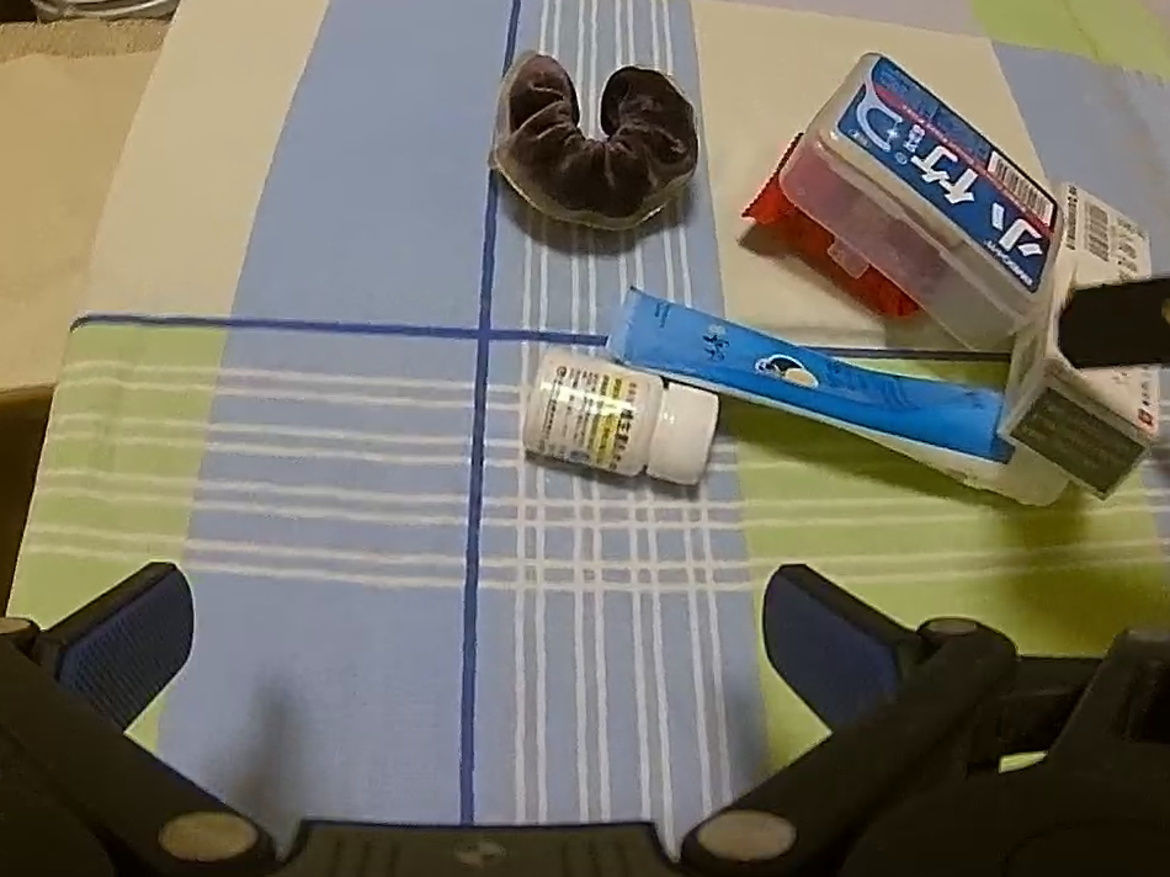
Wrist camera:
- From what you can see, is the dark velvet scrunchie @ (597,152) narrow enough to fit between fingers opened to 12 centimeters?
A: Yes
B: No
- A
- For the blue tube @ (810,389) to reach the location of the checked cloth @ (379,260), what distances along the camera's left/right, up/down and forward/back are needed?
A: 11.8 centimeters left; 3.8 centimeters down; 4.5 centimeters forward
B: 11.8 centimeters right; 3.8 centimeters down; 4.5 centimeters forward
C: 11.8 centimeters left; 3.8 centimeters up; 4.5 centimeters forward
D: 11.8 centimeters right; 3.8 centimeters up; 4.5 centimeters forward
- C
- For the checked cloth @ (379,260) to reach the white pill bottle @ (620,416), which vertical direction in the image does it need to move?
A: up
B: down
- B
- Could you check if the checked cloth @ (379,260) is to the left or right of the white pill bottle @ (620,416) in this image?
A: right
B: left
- B
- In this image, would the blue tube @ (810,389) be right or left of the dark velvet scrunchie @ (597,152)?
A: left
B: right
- B
